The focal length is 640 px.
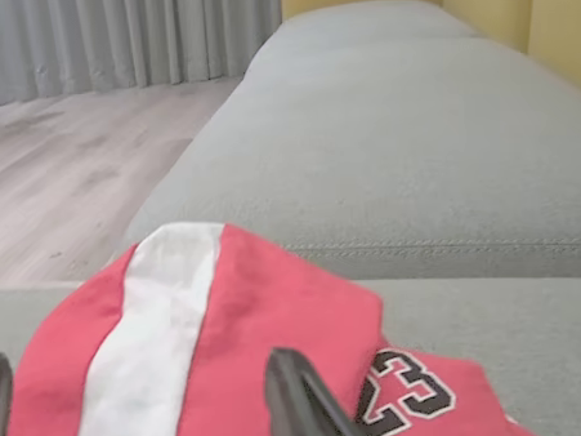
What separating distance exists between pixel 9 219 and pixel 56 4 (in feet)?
7.343

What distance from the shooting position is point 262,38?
3.568 meters

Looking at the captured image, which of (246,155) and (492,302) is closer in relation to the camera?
(492,302)

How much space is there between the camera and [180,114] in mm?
2822

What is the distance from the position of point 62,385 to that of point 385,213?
0.438 meters

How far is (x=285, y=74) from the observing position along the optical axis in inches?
48.89

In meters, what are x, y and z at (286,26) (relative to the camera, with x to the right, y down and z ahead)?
(-0.028, -0.636, 2.332)

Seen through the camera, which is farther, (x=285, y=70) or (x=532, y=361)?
(x=285, y=70)

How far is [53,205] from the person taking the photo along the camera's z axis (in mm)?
1794

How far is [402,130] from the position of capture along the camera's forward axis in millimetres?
774

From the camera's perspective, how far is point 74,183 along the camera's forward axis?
198.0cm

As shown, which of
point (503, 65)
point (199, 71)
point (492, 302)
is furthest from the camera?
point (199, 71)

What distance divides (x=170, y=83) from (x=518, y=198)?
10.637 feet

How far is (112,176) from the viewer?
202.7cm

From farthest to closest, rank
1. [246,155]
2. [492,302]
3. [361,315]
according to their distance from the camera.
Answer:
1. [246,155]
2. [492,302]
3. [361,315]

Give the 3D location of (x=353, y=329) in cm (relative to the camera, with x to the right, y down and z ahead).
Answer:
(2.3, 4.2, 24.6)

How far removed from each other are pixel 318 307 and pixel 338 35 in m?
1.618

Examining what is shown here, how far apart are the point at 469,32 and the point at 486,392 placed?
5.069 feet

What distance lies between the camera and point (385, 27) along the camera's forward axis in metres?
1.821

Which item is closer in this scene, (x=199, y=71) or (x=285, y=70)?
(x=285, y=70)

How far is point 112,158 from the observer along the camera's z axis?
2251mm

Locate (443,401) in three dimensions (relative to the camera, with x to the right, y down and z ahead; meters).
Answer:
(0.050, 0.062, 0.224)

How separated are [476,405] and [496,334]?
0.447 feet
